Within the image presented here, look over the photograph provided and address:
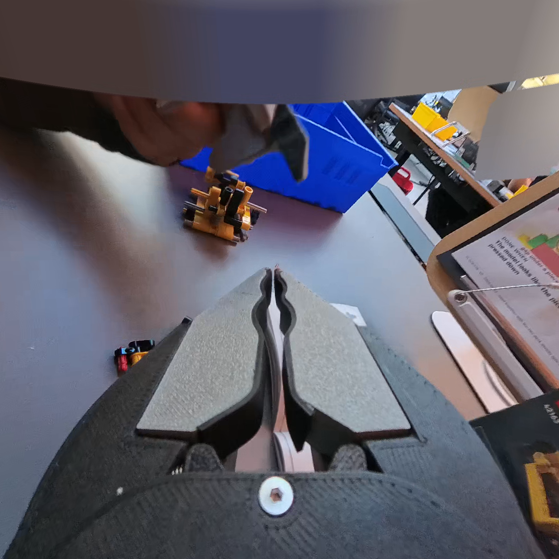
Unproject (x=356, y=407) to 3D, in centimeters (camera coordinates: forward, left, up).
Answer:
(6.8, -1.9, -3.1)

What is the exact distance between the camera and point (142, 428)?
62 millimetres

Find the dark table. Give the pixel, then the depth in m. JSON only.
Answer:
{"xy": [43, 252], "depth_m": 0.194}

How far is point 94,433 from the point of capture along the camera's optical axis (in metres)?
0.060

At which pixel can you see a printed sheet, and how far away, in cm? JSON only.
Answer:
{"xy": [543, 271], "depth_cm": 28.6}

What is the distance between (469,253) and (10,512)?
0.404 metres

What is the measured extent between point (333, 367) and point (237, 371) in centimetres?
2.7

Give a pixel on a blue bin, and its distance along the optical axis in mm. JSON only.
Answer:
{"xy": [321, 163], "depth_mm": 384}

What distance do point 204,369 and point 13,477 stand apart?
122mm

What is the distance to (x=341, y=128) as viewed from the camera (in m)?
0.513

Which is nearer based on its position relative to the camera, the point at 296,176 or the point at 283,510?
the point at 283,510

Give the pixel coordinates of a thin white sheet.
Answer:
[275,363]

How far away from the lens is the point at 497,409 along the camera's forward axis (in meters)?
0.326

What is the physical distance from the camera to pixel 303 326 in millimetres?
95

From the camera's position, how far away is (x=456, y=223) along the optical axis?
2.078 metres

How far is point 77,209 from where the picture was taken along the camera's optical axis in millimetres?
231

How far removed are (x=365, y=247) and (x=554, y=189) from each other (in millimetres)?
208

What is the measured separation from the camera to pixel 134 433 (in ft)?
0.199

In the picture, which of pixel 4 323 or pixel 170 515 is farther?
pixel 4 323

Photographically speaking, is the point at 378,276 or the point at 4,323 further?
the point at 378,276

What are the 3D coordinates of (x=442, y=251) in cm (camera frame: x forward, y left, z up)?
(34.0, -19.0, 3.1)
